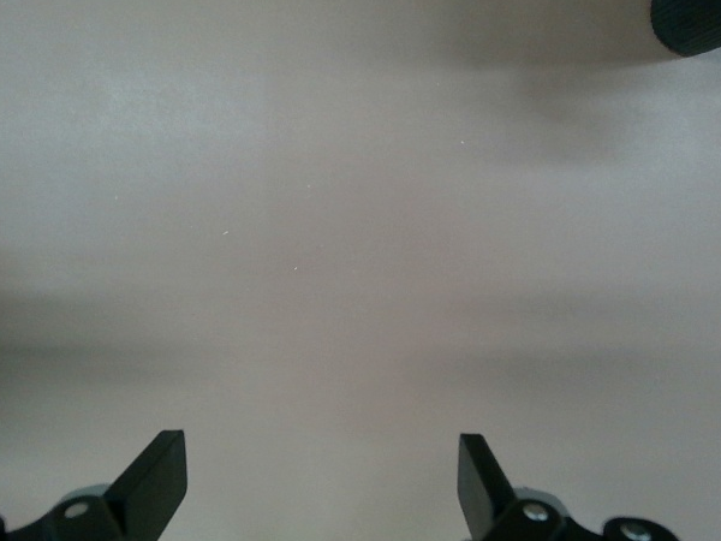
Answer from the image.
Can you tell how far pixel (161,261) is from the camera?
21 in
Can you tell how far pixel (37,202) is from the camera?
21 in
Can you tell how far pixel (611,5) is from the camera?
19 in
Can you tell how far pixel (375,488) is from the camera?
23 in
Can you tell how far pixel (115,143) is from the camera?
20 in
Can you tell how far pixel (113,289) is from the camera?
22 in
